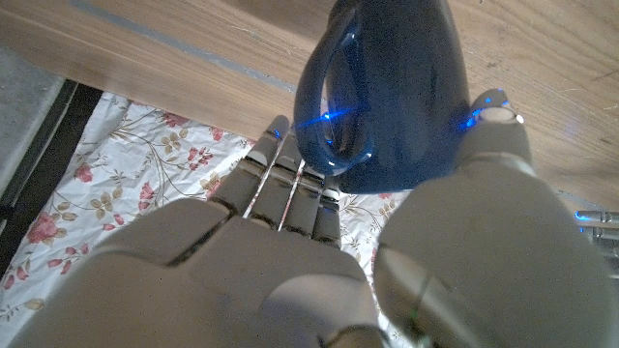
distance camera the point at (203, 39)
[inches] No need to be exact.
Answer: 10 in or so.
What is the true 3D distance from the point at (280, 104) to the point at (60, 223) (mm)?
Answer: Roughly 477 mm.
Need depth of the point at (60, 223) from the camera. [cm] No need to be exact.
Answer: About 42 cm.
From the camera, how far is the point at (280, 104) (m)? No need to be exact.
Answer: 0.36 m.
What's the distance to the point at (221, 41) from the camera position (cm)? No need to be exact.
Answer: Close to 26 cm.
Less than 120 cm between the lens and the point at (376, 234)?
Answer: yes
